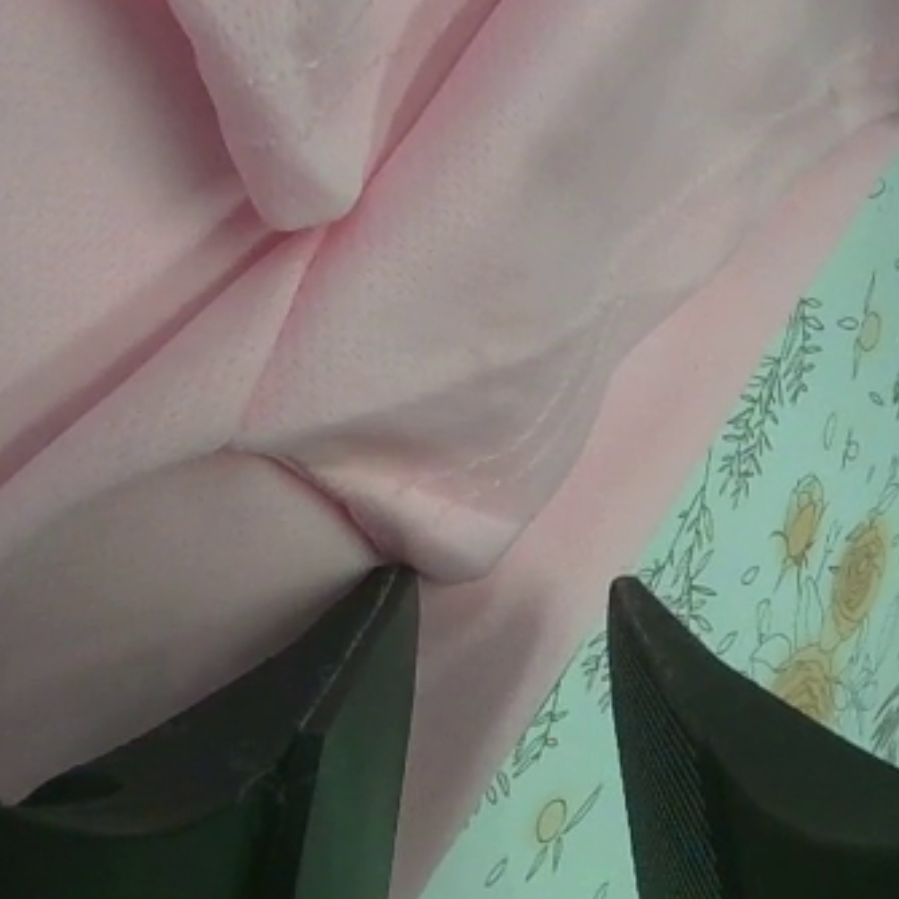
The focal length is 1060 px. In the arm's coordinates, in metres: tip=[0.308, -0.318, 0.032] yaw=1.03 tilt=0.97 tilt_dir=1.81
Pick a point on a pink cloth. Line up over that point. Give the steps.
Pink cloth: pixel (216, 213)
Going straight down, the gripper lands at: (477, 583)
Error right in the image: about -0.035 m
Error up in the image: about 0.052 m
Image right, in the arm's axes = (cos(yaw), sin(yaw)) = (cos(1.03), sin(1.03)) = (0.515, 0.857)
Image up, in the arm's axes = (-sin(yaw), cos(yaw)) = (-0.857, 0.515)
Move = error right * image right + error up * image up = -0.035 * (0.515, 0.857) + 0.052 * (-0.857, 0.515) = (-0.063, -0.003) m
New position = tip + move = (0.308, -0.318) + (-0.063, -0.003) = (0.245, -0.321) m
Distance to move = sqrt((-0.063)^2 + (-0.003)^2) = 0.063 m
Already lined up (within 0.02 m)? 0.063 >= 0.02, so no
